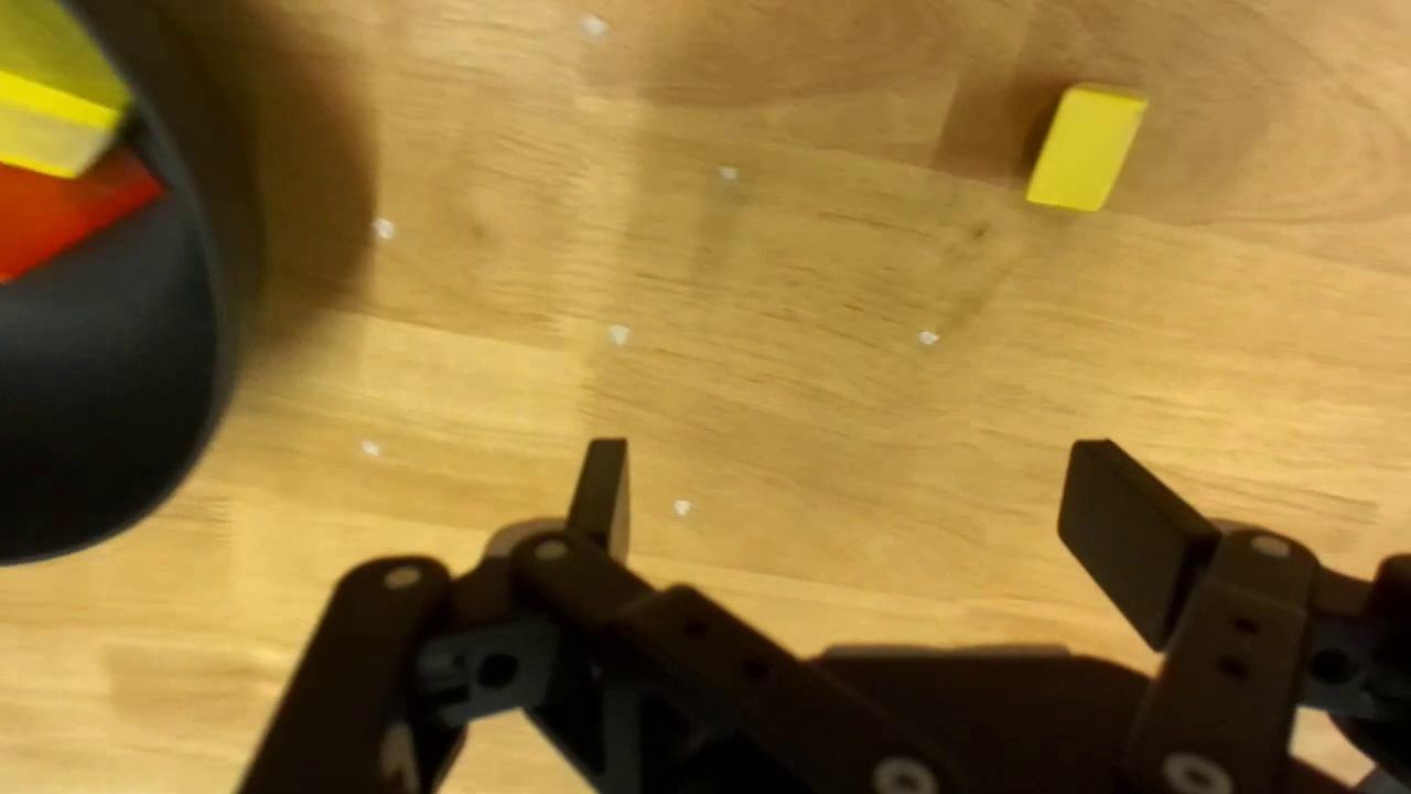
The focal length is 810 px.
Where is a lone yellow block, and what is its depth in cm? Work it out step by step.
Position in the image: (1086, 146)
Opposite edges: (1045, 133), (1125, 165)
Apparent span = sqrt((1125 - 1045)**2 + (165 - 133)**2) = 86 px
True span ~ 2.3 cm
Depth = focal length * true span / apparent span = 810 * 2.3 / 86 = 21.7 cm
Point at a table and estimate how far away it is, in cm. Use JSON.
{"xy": [794, 364], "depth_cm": 25.4}
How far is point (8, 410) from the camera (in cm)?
22.9
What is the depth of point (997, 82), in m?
0.21
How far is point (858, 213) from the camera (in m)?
0.23
